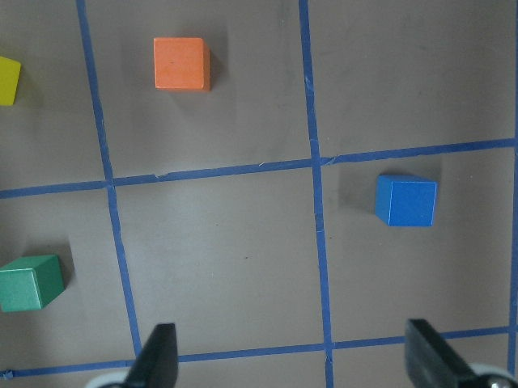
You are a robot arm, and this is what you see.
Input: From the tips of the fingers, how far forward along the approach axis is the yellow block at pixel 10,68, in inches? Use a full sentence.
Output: The gripper's remaining advance to be level with the yellow block at pixel 10,68 is 10.3 inches.
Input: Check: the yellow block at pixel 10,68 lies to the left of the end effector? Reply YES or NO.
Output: YES.
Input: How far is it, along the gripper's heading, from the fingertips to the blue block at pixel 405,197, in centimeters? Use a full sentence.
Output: The approach-axis offset between the TCP and the blue block at pixel 405,197 is 24.2 centimeters.
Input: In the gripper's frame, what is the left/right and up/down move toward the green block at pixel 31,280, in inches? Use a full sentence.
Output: Aligning the claw with the green block at pixel 31,280 in the gripper's own frame takes 10.6 inches to the left and 2.7 inches down.
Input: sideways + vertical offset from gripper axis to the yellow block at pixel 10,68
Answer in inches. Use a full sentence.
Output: The alignment correction needed for the yellow block at pixel 10,68 in the tool frame is 11.2 inches to the left and 6.5 inches up.
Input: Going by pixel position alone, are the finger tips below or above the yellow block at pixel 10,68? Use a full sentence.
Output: In the shot, the finger tips are below the yellow block at pixel 10,68.
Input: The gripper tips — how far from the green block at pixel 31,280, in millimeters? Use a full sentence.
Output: The separation between the fingertips and the green block at pixel 31,280 measures 373 millimeters.
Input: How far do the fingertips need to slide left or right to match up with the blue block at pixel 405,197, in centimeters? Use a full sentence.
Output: The left-right offset of the blue block at pixel 405,197 with respect to the end effector is 14.0 centimeters to the right.
